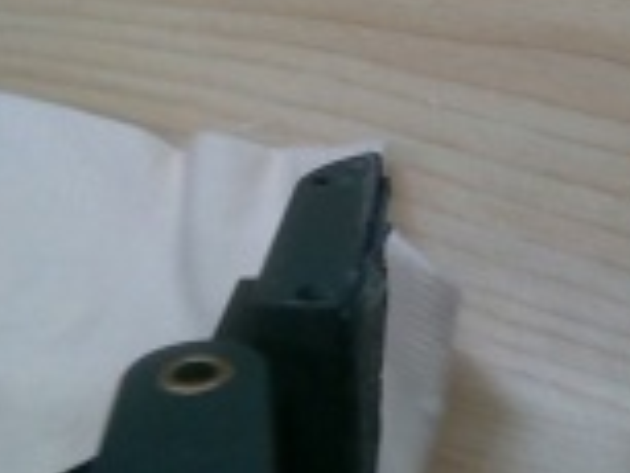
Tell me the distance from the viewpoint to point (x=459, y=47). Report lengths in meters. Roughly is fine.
Roughly 0.18 m
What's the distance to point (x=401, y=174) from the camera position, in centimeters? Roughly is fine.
Roughly 17 cm
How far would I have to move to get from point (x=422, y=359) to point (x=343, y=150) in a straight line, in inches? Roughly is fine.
Roughly 2 in
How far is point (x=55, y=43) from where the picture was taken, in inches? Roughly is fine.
Roughly 9 in
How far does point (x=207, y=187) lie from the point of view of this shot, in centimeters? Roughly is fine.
Roughly 18 cm
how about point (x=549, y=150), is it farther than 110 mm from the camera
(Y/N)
Y
